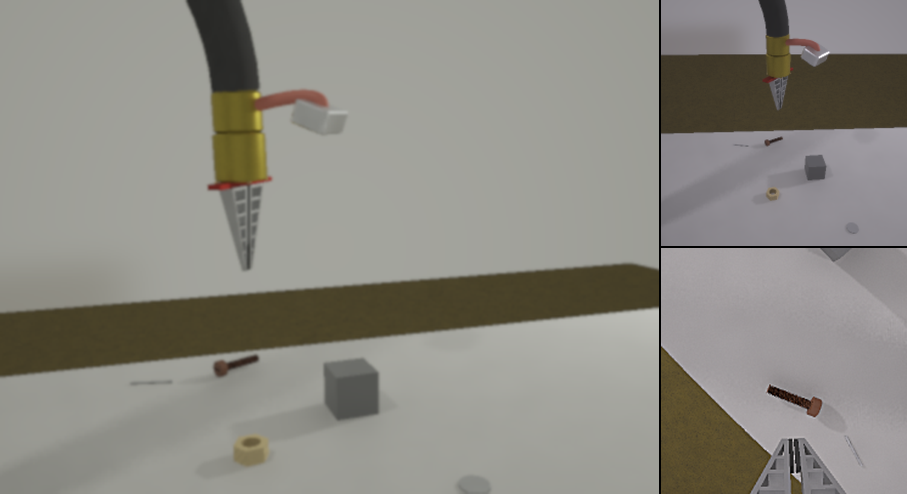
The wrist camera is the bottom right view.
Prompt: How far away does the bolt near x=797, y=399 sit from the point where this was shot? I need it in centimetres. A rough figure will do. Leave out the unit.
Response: 28

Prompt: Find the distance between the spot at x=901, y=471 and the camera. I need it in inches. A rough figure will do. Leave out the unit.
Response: 12

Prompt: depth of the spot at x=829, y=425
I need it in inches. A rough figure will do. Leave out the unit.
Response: 12

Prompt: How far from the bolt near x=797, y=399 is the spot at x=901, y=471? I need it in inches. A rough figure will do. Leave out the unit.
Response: 6

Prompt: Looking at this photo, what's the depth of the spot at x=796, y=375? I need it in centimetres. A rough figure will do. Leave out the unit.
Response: 28

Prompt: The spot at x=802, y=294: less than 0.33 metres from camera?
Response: yes

